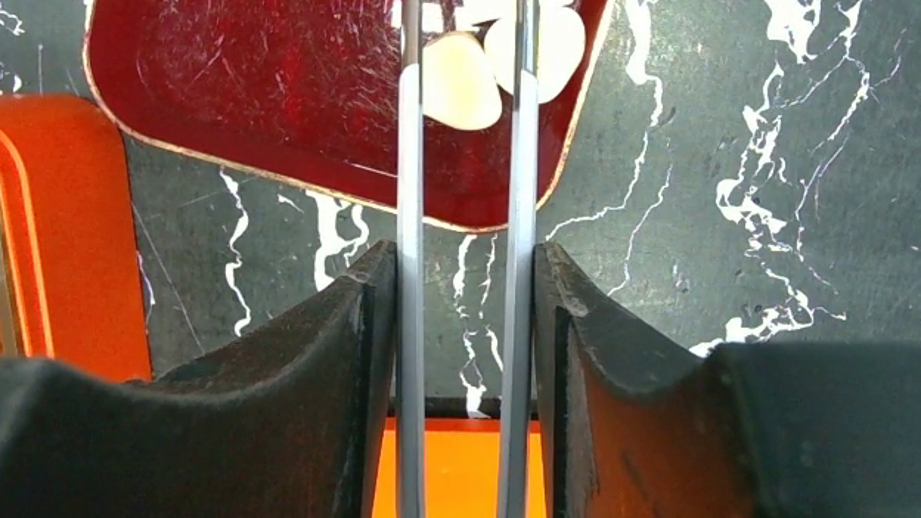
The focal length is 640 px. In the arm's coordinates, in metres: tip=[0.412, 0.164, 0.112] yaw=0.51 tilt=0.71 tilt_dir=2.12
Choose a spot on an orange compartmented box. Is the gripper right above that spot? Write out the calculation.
Orange compartmented box: at (3, 241)
Spot straight below the gripper: (483, 189)
Gap right in the image ≈ -0.137 m
Gap up in the image ≈ -0.005 m
Image right, in the arm's axes = (cos(yaw), sin(yaw)) = (cos(0.51), sin(0.51)) = (0.873, 0.488)
Image up, in the arm's axes = (-sin(yaw), cos(yaw)) = (-0.488, 0.873)
Move = gap right · image right + gap up · image up = -0.137 · (0.873, 0.488) + (-0.005) · (-0.488, 0.873) = (-0.117, -0.071) m
Goal = tip + move = (0.412, 0.164) + (-0.117, -0.071) = (0.295, 0.093) m
Length of the move = √((-0.117)² + (-0.071)²) = 0.137 m
Lined up (within 0.02 m)? 0.137 ≥ 0.02, so no
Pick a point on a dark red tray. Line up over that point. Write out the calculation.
Dark red tray: at (242, 59)
Spot straight below the gripper: (483, 189)
Gap right in the image ≈ -0.088 m
Gap up in the image ≈ 0.048 m
Image right, in the arm's axes = (cos(yaw), sin(yaw)) = (cos(0.51), sin(0.51)) = (0.873, 0.488)
Image up, in the arm's axes = (-sin(yaw), cos(yaw)) = (-0.488, 0.873)
Move = gap right · image right + gap up · image up = -0.088 · (0.873, 0.488) + 0.048 · (-0.488, 0.873) = (-0.100, -0.001) m
Goal = tip + move = (0.412, 0.164) + (-0.100, -0.001) = (0.312, 0.163) m
Length of the move = √((-0.100)² + (-0.001)²) = 0.100 m
Lined up to begin with (within 0.02 m)? 0.100 ≥ 0.02, so no
